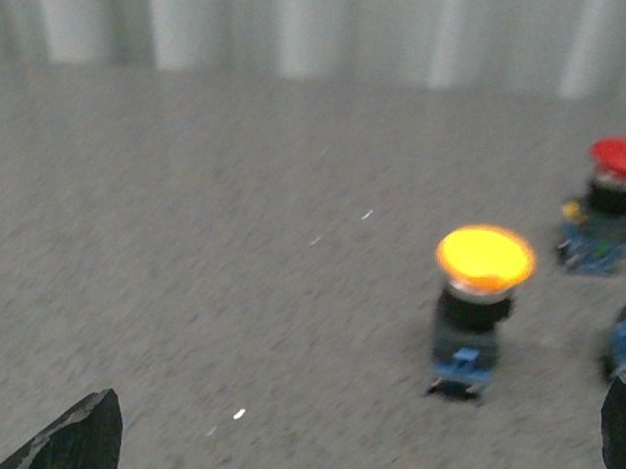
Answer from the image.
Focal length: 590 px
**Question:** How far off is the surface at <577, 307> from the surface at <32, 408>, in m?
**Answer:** My estimate is 0.291 m.

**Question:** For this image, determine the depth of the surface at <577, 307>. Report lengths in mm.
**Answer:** 333 mm, roughly.

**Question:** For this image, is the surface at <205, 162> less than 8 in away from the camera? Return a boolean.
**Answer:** false

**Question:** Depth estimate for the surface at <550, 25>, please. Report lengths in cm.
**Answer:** 62.1 cm from the camera.

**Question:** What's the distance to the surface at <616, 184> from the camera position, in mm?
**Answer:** 329 mm, roughly.

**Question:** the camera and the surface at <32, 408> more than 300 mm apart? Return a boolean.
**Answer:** false

